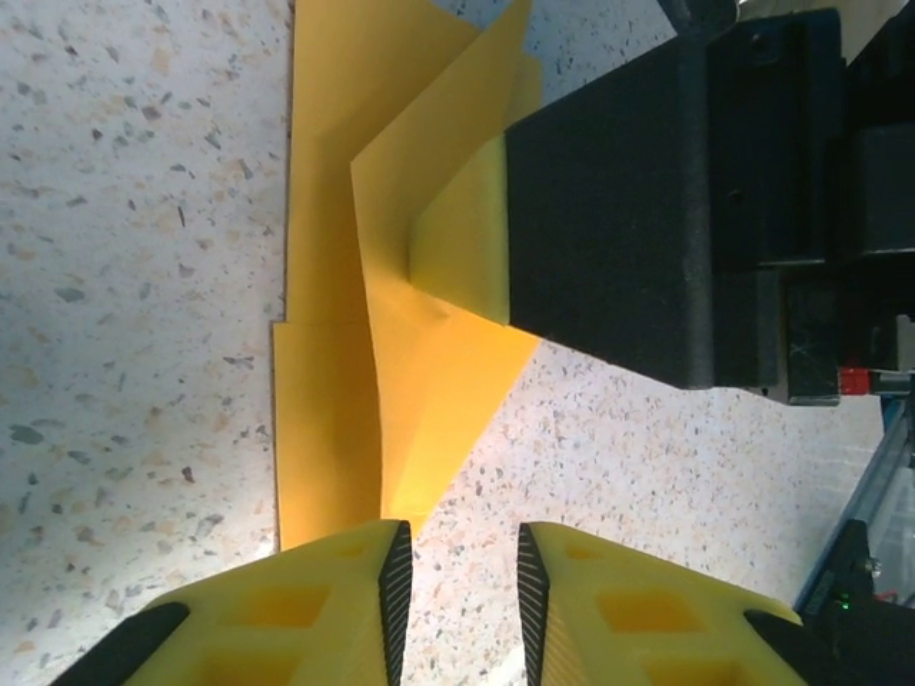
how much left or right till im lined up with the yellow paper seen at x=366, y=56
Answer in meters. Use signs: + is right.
-0.028

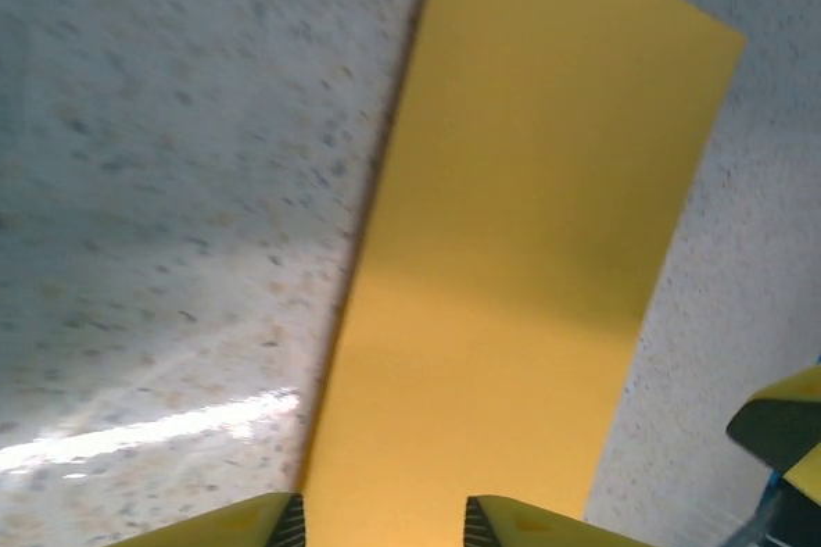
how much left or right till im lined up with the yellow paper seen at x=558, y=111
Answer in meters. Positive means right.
+0.050

